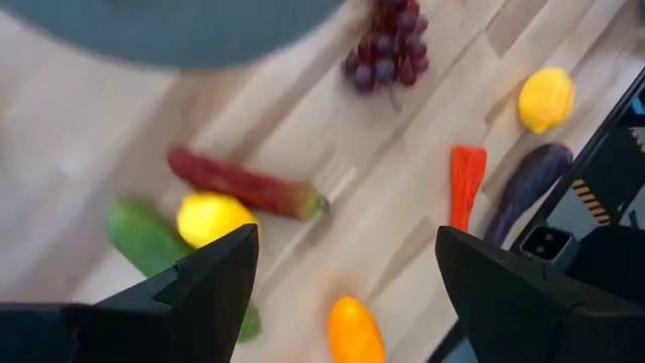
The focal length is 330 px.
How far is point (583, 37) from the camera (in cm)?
40.5
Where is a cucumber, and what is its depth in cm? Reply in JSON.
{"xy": [144, 237], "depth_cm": 24.1}
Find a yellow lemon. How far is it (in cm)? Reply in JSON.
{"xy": [547, 95], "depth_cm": 35.5}
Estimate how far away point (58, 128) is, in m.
0.240
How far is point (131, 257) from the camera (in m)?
0.242
